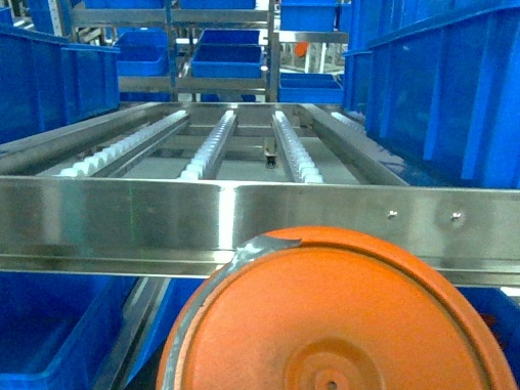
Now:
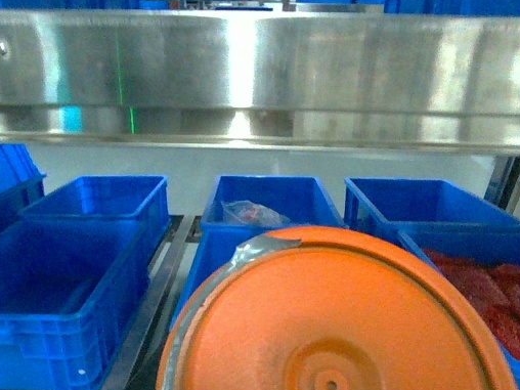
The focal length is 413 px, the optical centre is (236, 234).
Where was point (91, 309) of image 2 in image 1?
[58, 366]
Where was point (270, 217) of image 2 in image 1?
hidden
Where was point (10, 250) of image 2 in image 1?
out of view
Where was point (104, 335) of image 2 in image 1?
[72, 386]
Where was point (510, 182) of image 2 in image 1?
hidden
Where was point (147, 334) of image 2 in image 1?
[116, 378]
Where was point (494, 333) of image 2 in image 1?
hidden
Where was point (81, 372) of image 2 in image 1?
out of view
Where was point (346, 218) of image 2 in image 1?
hidden
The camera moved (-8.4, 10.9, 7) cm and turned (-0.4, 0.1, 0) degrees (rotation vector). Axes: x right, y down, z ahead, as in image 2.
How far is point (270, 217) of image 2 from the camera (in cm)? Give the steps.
Match in image 1: hidden, so can't triangulate
Depth ≈ 116.3 cm
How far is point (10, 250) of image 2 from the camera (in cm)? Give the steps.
Match in image 1: out of view, so can't triangulate
Depth ≈ 94.7 cm
